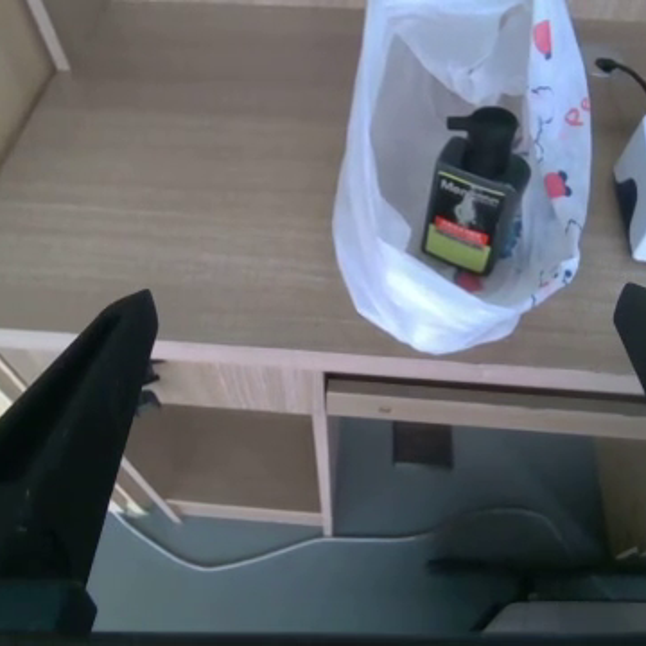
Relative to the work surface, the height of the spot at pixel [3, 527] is 30.3 cm.
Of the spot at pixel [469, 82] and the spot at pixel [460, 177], the spot at pixel [469, 82] is lower.
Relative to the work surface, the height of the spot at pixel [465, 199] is 7.6 cm.
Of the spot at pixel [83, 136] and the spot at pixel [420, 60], the spot at pixel [420, 60] is higher.
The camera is 37.9 cm above the work surface.
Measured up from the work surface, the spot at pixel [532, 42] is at 10.6 cm.
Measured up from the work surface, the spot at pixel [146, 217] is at 0.0 cm.
